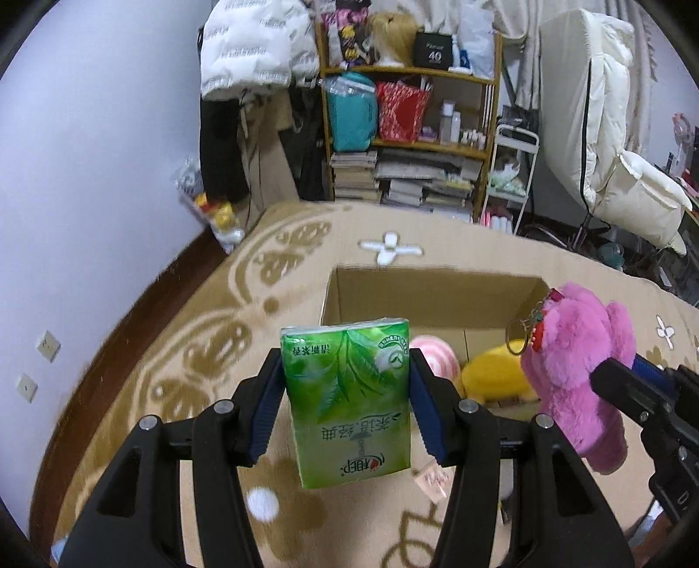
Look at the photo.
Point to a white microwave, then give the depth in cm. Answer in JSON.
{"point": null, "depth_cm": null}
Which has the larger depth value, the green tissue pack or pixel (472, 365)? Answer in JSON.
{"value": "pixel (472, 365)"}
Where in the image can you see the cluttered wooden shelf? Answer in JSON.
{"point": [411, 131]}
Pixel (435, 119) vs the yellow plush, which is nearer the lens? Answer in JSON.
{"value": "yellow plush"}
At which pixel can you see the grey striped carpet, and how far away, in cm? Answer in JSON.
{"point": null, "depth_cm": null}
